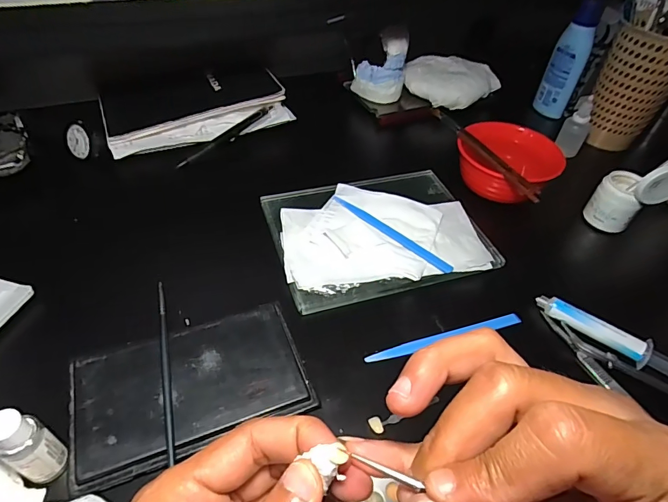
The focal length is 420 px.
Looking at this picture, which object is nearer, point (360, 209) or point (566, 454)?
point (566, 454)

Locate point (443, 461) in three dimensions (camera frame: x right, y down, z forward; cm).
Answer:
(3.7, 7.1, 14.2)

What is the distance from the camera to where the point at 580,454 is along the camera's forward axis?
4.58 inches

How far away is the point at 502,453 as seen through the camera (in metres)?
0.128

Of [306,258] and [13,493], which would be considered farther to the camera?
[306,258]

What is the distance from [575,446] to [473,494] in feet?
0.110

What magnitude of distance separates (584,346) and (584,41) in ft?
1.359

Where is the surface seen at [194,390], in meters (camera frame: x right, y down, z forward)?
(-0.093, 0.094, 0.284)

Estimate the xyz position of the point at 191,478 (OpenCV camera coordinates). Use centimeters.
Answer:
(-5.4, 8.7, 16.1)

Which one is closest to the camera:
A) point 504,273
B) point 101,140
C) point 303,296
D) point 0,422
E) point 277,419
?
point 277,419

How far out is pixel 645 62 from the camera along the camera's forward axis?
476mm

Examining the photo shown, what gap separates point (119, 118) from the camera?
0.494 m

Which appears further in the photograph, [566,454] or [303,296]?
[303,296]

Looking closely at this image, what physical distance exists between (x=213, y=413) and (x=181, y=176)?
29.6 centimetres

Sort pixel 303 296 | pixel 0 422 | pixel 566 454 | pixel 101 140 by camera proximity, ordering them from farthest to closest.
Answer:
pixel 101 140
pixel 303 296
pixel 0 422
pixel 566 454

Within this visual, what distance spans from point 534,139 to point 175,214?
1.342ft

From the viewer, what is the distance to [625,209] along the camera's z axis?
0.418 meters

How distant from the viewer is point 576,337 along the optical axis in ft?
1.120

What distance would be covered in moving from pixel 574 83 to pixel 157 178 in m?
0.549

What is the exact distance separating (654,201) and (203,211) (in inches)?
18.14

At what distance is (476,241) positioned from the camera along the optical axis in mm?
405

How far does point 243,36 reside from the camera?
0.577 m

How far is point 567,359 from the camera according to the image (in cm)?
34.4
